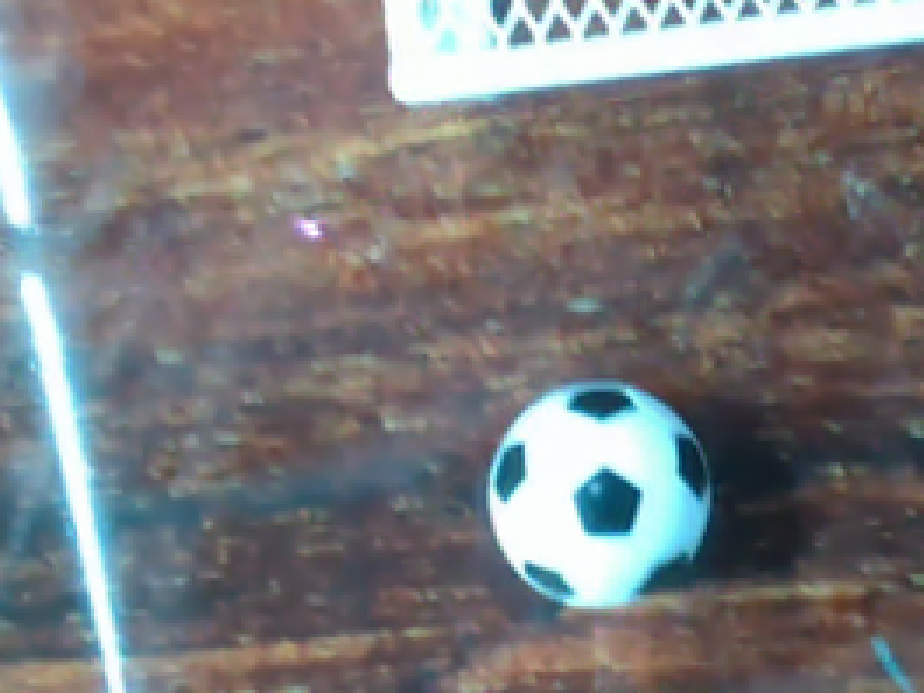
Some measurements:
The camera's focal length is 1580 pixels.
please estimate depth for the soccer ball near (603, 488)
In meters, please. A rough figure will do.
0.25

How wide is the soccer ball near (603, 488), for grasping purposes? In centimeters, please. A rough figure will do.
4

